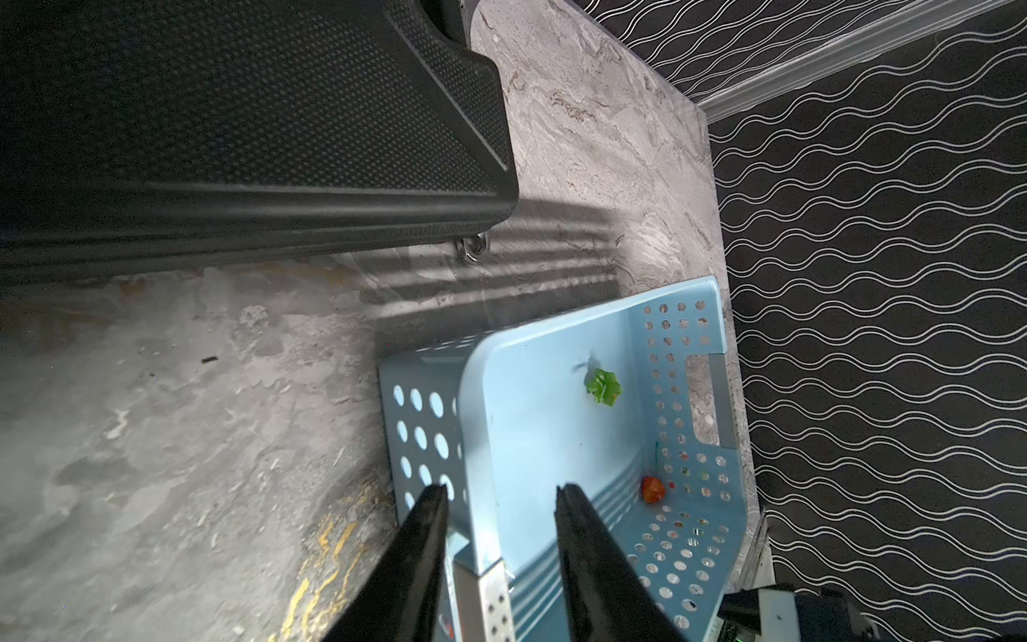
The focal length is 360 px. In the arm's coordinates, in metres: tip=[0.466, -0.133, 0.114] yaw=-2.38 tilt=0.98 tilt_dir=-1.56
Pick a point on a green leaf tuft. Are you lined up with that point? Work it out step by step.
Green leaf tuft: at (603, 387)
Spot straight below the gripper: (353, 456)
Error right in the image ≈ 0.209 m
Error up in the image ≈ 0.025 m
Image right, in the arm's axes = (cos(yaw), sin(yaw)) = (cos(-2.38), sin(-2.38)) = (-0.724, -0.690)
Image up, in the arm's axes = (-sin(yaw), cos(yaw)) = (0.690, -0.724)
Move = error right * image right + error up * image up = 0.209 * (-0.724, -0.690) + 0.025 * (0.690, -0.724) = (-0.134, -0.162) m
New position = tip + move = (0.466, -0.133) + (-0.134, -0.162) = (0.332, -0.295) m
Length of the move = sqrt((-0.134)^2 + (-0.162)^2) = 0.210 m
Lined up (within 0.02 m)? 0.210 >= 0.02, so no
